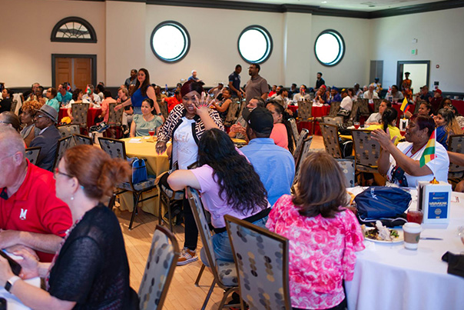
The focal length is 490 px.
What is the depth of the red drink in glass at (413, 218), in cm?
280.3
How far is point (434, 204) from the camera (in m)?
2.879
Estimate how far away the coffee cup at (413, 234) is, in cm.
248.8
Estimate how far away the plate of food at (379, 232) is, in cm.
264.1
